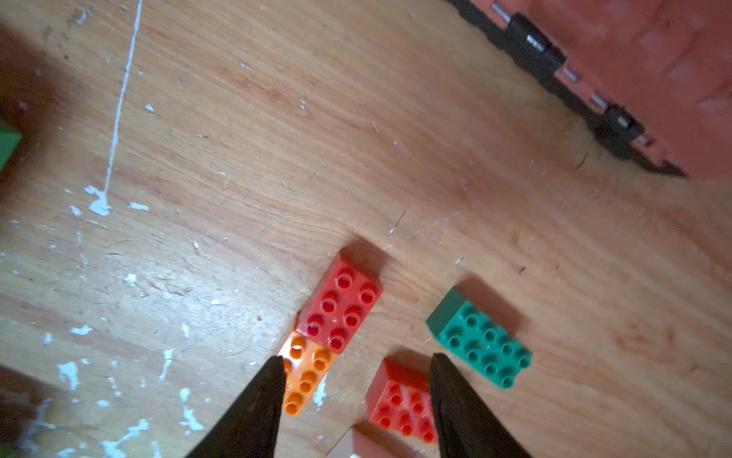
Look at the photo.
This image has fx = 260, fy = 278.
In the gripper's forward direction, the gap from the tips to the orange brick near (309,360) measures 0.043 m.
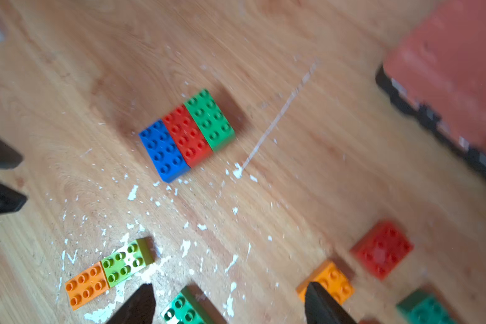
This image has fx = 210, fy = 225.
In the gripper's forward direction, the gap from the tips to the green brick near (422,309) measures 0.066 m.
